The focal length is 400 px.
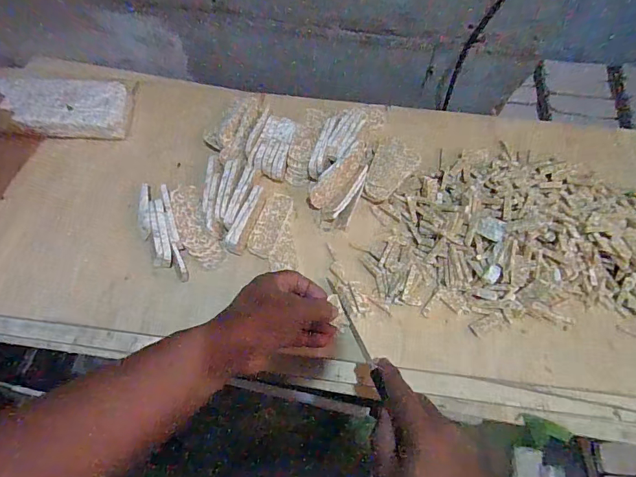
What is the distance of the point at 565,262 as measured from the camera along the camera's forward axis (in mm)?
437

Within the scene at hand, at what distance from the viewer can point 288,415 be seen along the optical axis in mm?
359

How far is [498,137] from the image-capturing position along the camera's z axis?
0.61 m

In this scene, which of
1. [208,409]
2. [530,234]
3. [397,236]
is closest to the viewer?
[208,409]

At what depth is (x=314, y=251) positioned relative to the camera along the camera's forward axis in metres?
0.50

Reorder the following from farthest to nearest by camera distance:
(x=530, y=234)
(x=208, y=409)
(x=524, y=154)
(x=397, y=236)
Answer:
(x=524, y=154), (x=397, y=236), (x=530, y=234), (x=208, y=409)

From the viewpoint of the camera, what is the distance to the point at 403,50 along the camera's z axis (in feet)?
2.15

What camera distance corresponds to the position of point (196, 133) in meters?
0.58

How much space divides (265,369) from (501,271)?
27.5cm

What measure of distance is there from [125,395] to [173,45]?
57.0 centimetres

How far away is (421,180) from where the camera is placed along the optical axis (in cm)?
52.0

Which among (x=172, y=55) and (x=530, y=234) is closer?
(x=530, y=234)

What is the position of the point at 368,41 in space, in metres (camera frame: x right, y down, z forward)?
(0.084, -0.329, 0.663)

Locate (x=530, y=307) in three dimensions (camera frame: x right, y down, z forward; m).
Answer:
(0.244, 0.079, 0.456)

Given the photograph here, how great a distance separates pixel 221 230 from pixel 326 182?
14.5 centimetres

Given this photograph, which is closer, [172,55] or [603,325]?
[603,325]

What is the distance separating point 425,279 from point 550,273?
0.439 feet

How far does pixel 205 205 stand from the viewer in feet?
1.61

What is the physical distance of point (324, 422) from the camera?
1.199 feet

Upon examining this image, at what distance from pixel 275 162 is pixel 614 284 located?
43.2 cm

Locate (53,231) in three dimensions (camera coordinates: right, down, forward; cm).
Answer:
(-34.0, -1.0, 51.1)

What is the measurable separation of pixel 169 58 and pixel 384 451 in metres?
0.66
